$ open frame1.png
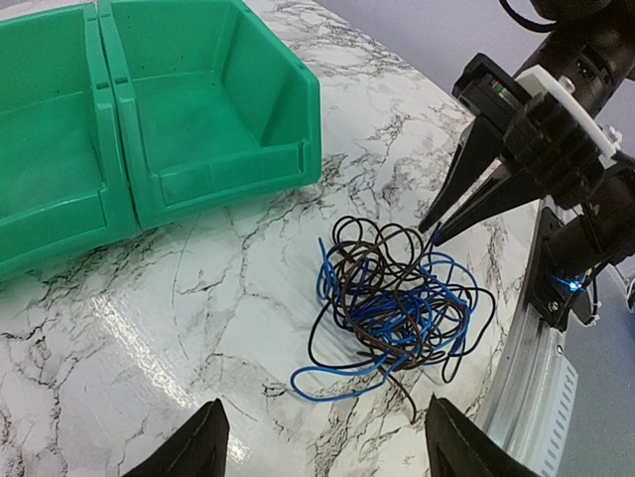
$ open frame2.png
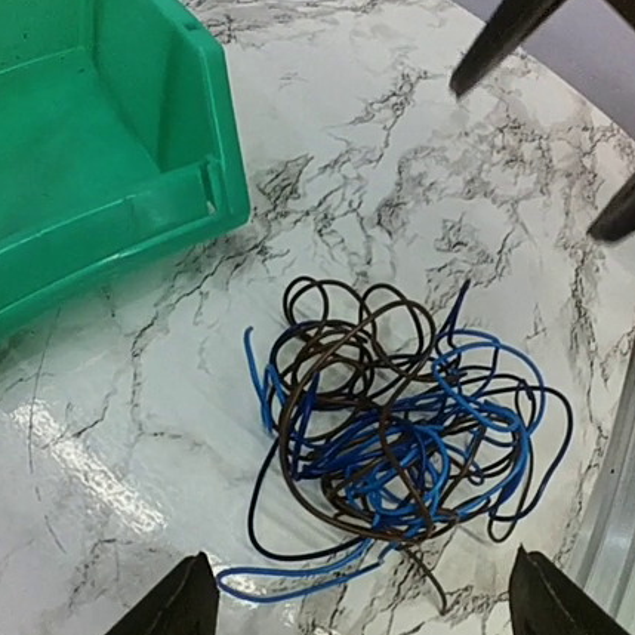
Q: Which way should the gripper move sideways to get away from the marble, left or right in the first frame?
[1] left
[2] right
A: [2] right
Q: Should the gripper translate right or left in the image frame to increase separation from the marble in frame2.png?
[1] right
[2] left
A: [1] right
